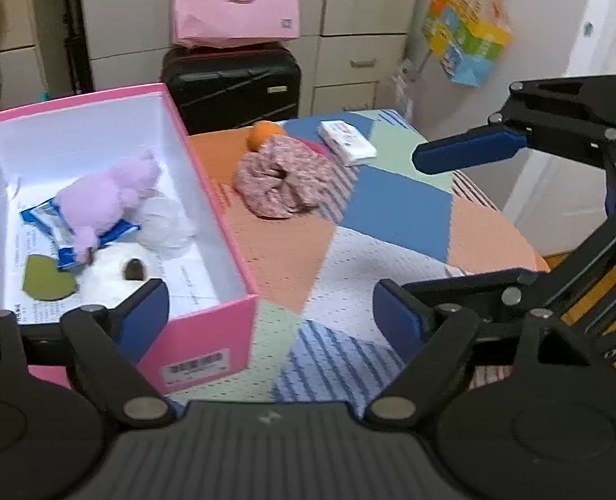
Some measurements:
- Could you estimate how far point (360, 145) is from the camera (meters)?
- approx. 0.513 meters
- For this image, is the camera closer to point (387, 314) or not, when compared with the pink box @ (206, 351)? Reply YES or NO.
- YES
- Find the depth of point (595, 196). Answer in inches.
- approx. 44.8 inches
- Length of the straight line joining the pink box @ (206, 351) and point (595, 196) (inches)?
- approx. 53.1 inches
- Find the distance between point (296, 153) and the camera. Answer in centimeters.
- approx. 44.0 centimeters
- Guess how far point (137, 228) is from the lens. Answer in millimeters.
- approx. 347 millimeters
